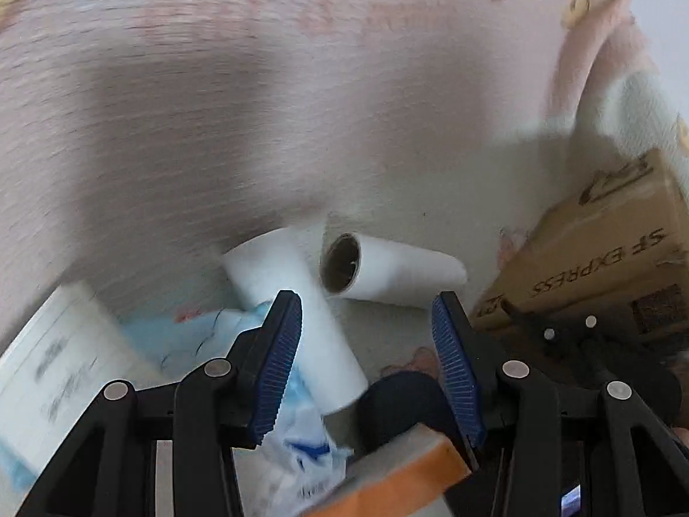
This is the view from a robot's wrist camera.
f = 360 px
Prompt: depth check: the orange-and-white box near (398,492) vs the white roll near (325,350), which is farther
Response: the white roll

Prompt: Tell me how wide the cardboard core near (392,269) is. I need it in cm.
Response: roughly 4 cm

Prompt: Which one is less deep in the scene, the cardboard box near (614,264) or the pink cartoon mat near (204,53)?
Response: the pink cartoon mat

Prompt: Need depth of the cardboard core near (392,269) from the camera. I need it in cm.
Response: roughly 22 cm

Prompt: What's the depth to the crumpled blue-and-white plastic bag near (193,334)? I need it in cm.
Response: roughly 14 cm

